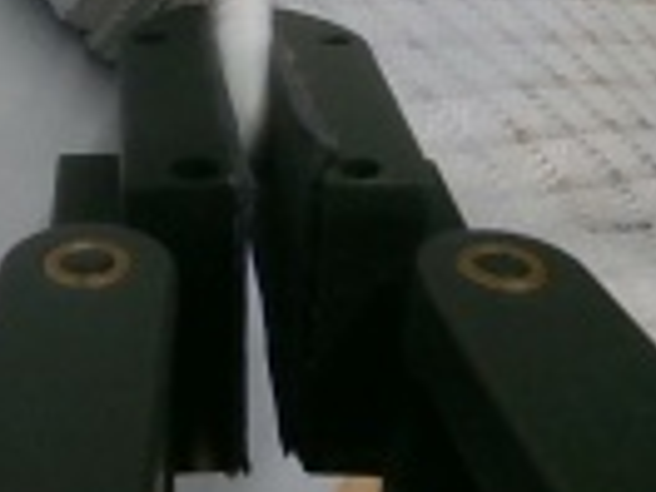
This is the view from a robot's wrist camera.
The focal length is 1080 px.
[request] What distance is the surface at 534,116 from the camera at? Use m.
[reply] 0.146 metres
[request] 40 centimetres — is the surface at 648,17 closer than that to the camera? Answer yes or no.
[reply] yes
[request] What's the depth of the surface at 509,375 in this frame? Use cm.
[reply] 6.8 centimetres
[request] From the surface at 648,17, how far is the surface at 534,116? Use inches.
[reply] 1.3 inches
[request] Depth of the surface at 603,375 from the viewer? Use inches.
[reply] 2.7 inches
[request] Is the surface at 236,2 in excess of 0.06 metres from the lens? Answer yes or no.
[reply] yes
